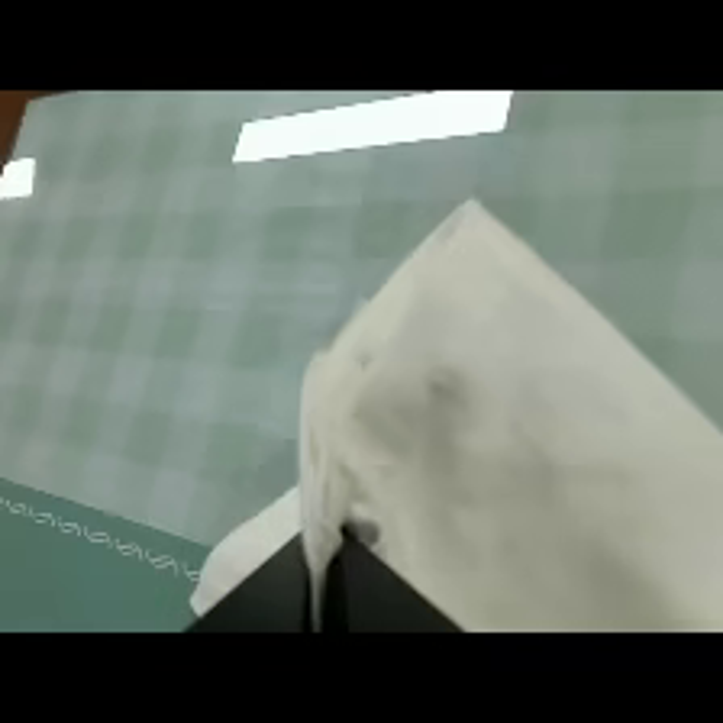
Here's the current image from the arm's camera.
[request] How far away from the viewer does pixel 56,240 sit in meters?
[reply] Around 0.670 m.
[request] Along the optical axis, what's the offset from pixel 414,201 to pixel 114,282 in meters?
[reply] Around 0.160 m.
[request] If I'm looking through this camera, how far away is pixel 224,237 in meters?
[reply] Around 0.535 m.
[request] what is distance of pixel 182,153 to the camera
Report lengths in meters.
[reply] Around 0.589 m.
[request] Find the distance between pixel 221,201 and the camera. Report lengths in meters.
[reply] Around 0.547 m.
[request] depth of pixel 111,518
Report lengths in meters.
[reply] Around 0.532 m.
[request] Find the real distance, not the image one, between pixel 56,240 and pixel 221,201. Report lengths in meters.
[reply] Around 0.205 m.
[request] What's the length of the vector from pixel 111,518 to pixel 224,237 in meters?
[reply] Around 0.218 m.
